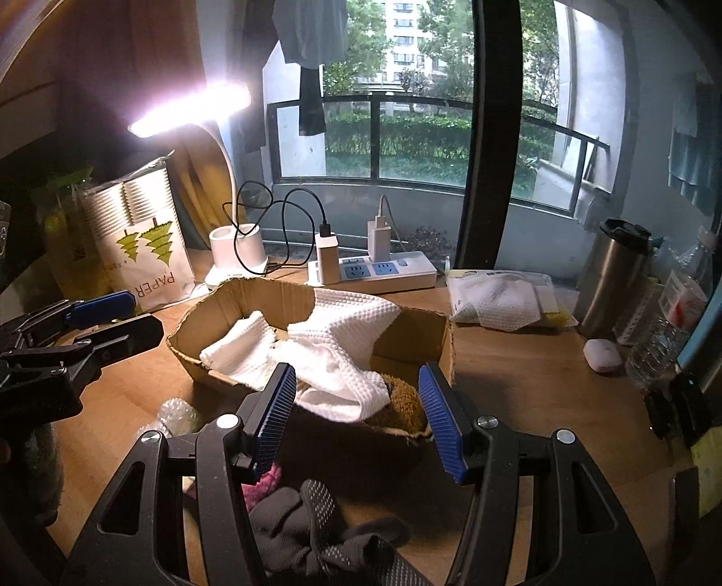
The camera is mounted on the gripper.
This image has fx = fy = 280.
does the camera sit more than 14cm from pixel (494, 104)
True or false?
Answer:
True.
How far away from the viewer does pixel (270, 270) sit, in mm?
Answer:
458
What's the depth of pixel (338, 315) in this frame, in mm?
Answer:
256
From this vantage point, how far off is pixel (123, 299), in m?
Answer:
0.154
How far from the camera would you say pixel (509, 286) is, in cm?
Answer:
34.9
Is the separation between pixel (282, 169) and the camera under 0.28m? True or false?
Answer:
False.
